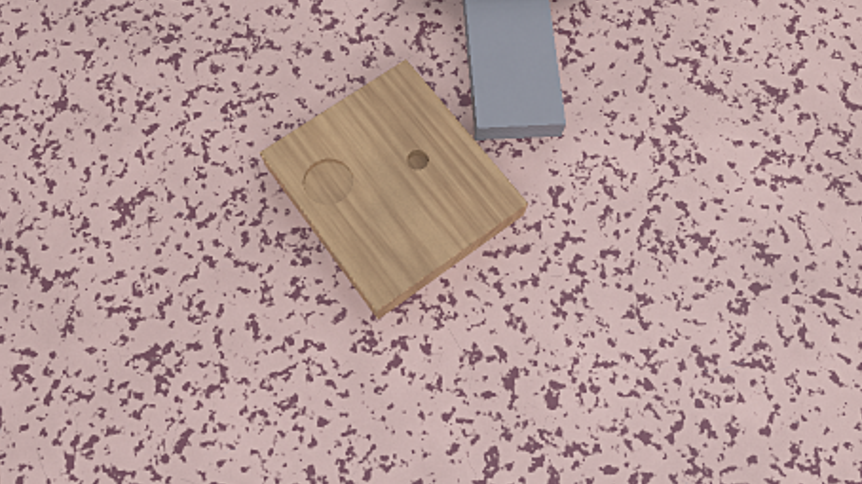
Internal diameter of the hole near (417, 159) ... 1.0 cm
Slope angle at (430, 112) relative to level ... 0 degrees
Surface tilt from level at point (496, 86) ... 0 degrees
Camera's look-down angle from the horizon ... 72 degrees
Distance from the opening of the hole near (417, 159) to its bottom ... 0.6 cm
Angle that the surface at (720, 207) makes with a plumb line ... 90 degrees
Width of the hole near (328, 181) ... 2.3 cm
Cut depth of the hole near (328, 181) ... 0.4 cm
